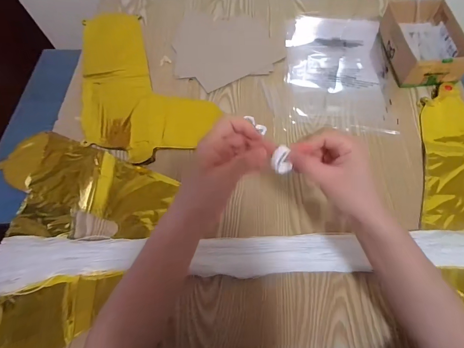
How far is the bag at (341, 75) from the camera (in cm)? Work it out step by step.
Endpoints: (341, 19), (341, 127)
Real size ≈ 22.4 cm
Size in the image = 127 − 19 = 108 px
Focal length ≈ 290 px
Depth = focal length × real size / size in the image = 290 × 22.4 / 108 = 60.1 cm
